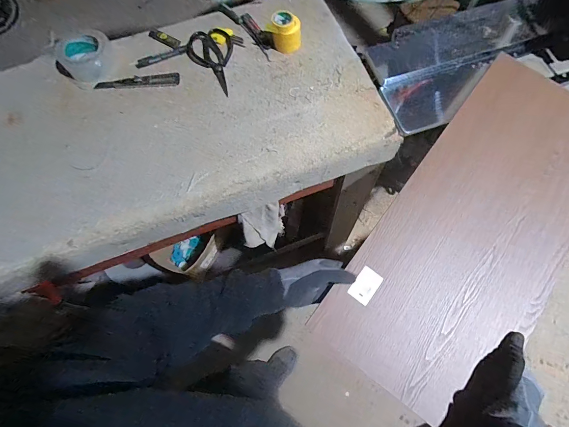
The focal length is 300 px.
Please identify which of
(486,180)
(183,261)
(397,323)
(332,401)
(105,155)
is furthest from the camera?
(332,401)

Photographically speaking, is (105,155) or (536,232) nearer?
(536,232)

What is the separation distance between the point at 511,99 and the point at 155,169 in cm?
80.1

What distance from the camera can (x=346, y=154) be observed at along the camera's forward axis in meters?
0.653

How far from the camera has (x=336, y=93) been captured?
0.698 metres

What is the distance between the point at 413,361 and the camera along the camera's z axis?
0.498 m

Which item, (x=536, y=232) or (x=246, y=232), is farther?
(x=246, y=232)

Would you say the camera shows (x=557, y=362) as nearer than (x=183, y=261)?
No

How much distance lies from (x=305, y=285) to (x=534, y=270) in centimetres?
43.7

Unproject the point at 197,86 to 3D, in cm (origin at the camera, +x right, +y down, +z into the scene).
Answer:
(-20.0, -29.7, 73.3)

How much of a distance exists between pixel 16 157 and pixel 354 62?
0.971m

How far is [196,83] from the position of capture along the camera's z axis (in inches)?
28.94

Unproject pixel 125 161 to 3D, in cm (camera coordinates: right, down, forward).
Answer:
(-34.5, -11.3, 69.6)

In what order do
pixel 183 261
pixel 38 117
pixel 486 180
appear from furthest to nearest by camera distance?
pixel 183 261 → pixel 38 117 → pixel 486 180

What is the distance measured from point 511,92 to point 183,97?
749 millimetres

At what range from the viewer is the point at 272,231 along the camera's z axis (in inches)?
36.49

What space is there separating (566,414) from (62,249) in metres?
2.016

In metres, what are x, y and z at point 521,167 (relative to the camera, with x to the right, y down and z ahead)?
(0.499, -0.097, 0.605)

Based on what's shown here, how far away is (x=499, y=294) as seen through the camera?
528 mm

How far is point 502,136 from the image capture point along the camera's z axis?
0.628 m

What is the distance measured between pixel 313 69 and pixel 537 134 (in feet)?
1.707

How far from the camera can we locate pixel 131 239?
25.73 inches

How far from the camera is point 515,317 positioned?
51.5 centimetres
